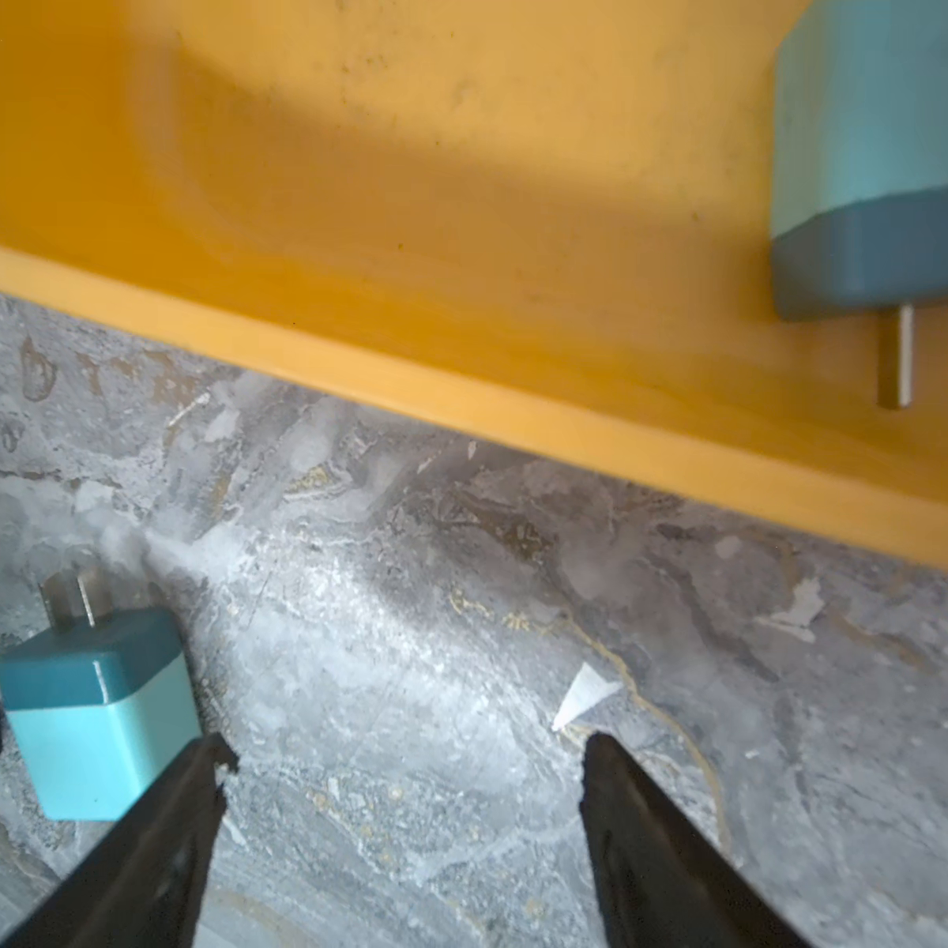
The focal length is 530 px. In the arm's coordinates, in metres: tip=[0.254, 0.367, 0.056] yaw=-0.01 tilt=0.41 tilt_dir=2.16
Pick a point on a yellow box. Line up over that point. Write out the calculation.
Yellow box: pixel (252, 206)
Spot straight below the gripper: (454, 662)
Gap right in the image ≈ -0.048 m
Gap up in the image ≈ 0.105 m
Image right, in the arm's axes = (cos(yaw), sin(yaw)) = (cos(-0.01), sin(-0.01)) = (1.000, -0.010)
Image up, in the arm's axes = (-sin(yaw), cos(yaw)) = (0.010, 1.000)
Move = gap right × image right + gap up × image up = -0.048 × (1.000, -0.010) + 0.105 × (0.010, 1.000) = (-0.047, 0.105) m
Target = tip + move = (0.254, 0.367) + (-0.047, 0.105) = (0.207, 0.472) m
Distance to move = √((-0.047)² + 0.105²) = 0.115 m
Already lined up (within 0.02 m)? 0.115 ≥ 0.02, so no
